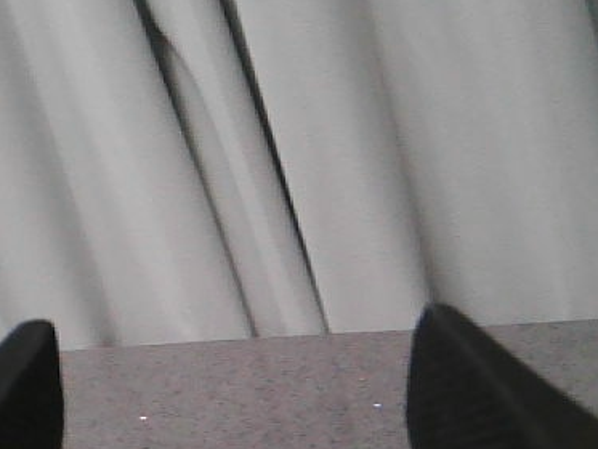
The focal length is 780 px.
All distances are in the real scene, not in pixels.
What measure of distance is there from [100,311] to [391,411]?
0.37 m

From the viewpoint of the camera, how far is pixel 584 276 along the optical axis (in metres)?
0.63

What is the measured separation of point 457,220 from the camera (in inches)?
26.09

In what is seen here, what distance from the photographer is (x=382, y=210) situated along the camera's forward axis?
26.09 inches

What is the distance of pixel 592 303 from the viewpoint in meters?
0.63

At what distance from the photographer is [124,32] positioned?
0.67m

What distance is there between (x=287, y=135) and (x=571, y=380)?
278 mm

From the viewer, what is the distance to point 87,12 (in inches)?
26.35

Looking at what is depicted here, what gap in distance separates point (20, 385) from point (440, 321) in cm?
5.5

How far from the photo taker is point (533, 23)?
0.56 m

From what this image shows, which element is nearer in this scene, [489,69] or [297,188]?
[489,69]

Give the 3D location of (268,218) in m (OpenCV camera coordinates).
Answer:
(-0.027, -0.005, 0.693)

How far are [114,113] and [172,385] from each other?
0.25 m

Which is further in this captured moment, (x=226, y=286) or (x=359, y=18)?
(x=226, y=286)

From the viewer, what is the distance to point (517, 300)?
2.175 ft

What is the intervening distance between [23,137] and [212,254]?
22.7 cm

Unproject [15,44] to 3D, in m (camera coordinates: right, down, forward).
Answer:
(-0.278, -0.176, 0.741)

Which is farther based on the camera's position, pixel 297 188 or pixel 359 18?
pixel 297 188

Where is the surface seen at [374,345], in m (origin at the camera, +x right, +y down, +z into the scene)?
(0.062, 0.101, 0.678)

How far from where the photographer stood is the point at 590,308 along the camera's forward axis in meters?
0.63

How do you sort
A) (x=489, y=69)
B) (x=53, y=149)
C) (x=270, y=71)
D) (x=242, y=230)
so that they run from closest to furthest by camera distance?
(x=489, y=69), (x=270, y=71), (x=242, y=230), (x=53, y=149)

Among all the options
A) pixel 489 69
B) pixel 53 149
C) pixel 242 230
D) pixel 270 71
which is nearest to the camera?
pixel 489 69

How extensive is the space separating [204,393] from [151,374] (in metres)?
0.08
